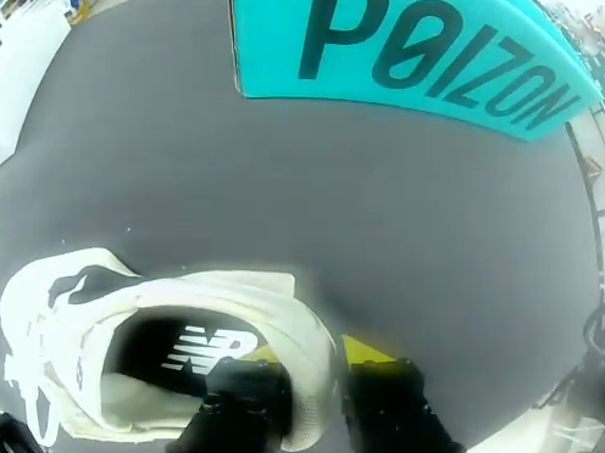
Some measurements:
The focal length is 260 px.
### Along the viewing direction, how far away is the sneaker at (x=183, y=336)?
It's about 13.4 cm away.

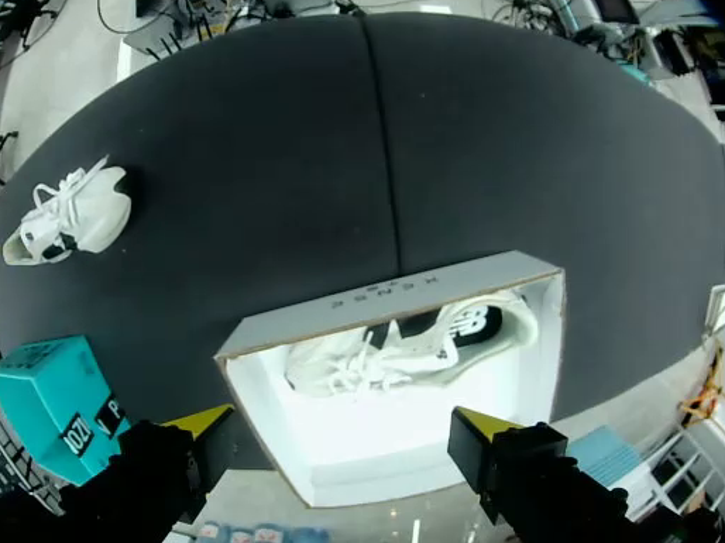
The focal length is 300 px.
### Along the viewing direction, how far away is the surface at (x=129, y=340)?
It's about 36.4 cm away.

